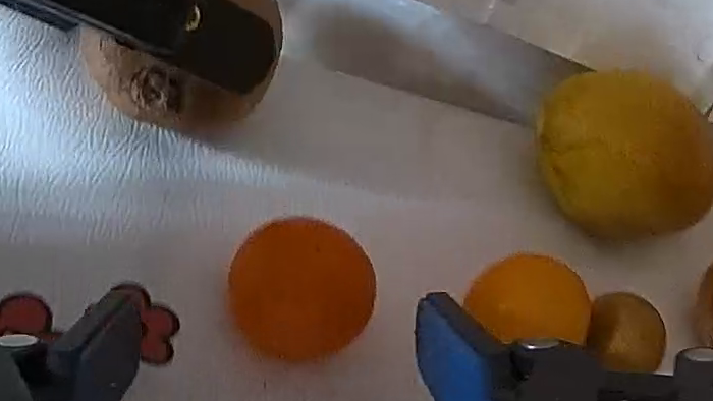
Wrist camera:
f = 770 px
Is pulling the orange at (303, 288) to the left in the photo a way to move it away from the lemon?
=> yes
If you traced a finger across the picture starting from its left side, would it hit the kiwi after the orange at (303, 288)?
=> no
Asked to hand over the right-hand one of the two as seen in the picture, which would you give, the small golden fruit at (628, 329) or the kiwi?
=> the small golden fruit
